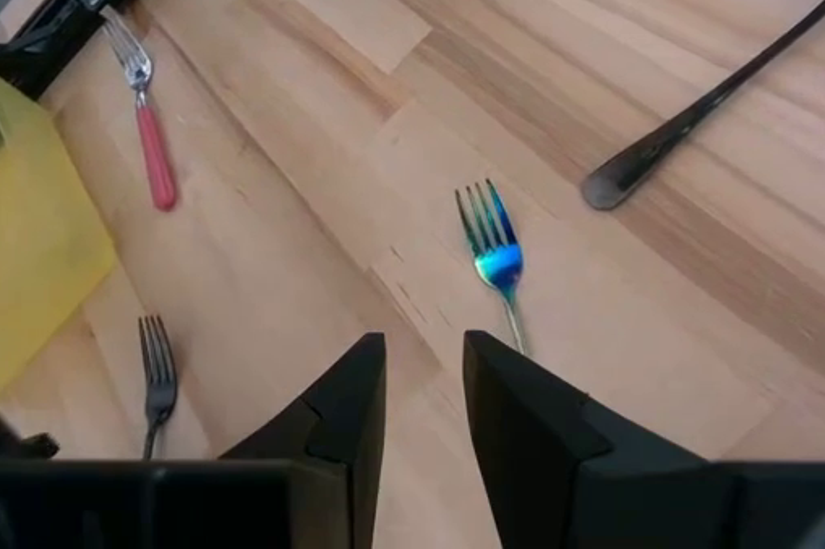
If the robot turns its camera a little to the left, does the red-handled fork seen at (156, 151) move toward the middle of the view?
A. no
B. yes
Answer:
B
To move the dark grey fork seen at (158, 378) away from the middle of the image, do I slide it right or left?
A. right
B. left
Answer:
B
